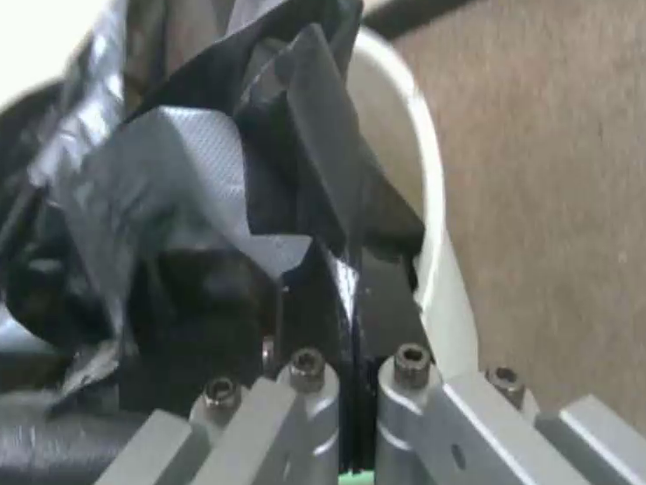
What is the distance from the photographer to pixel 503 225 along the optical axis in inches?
18.57

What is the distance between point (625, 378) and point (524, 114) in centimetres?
23.1

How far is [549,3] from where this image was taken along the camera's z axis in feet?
1.70

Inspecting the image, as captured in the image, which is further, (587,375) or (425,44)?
(425,44)

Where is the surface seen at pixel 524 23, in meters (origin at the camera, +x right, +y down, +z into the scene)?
(0.242, -0.199, 0.528)

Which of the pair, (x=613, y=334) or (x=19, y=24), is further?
(x=19, y=24)

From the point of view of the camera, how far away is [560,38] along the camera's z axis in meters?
0.50

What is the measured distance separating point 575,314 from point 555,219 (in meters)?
0.08

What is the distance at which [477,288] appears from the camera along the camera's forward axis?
46.6 cm

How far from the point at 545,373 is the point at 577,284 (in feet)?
0.24

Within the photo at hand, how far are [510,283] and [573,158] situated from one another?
0.392 feet

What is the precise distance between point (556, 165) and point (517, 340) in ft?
0.49

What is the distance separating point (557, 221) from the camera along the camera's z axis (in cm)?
44.9

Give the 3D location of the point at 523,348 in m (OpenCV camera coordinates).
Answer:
(0.197, 0.078, 0.429)

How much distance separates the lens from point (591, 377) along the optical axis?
398 millimetres

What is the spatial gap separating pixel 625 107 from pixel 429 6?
0.812 feet

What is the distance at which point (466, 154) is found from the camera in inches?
20.31

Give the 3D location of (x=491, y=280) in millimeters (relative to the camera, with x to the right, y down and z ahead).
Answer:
(178, 30, 461)

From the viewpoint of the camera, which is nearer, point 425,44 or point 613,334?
point 613,334

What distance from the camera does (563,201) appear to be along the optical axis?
0.45m

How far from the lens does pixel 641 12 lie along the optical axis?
470 mm
